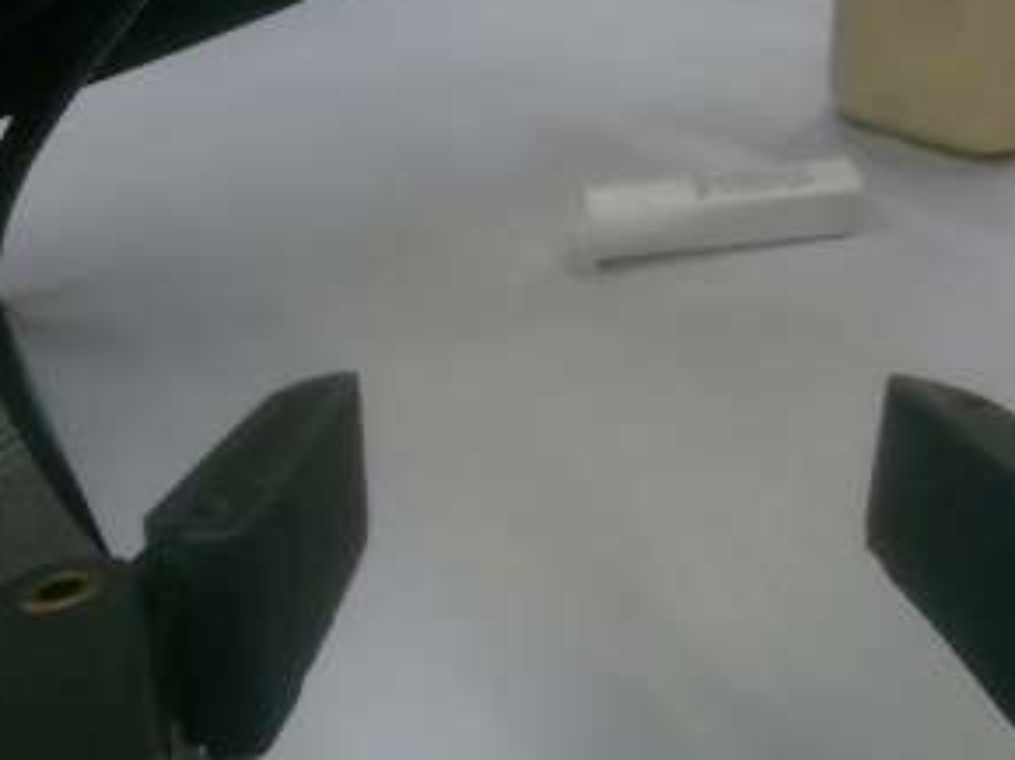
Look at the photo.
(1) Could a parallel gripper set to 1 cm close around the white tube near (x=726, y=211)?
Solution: No
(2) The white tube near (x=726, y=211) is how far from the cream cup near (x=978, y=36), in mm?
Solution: 96
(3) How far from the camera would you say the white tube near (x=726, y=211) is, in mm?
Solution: 245
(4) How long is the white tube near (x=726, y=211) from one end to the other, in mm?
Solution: 92
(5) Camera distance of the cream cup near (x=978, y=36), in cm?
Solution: 24.0
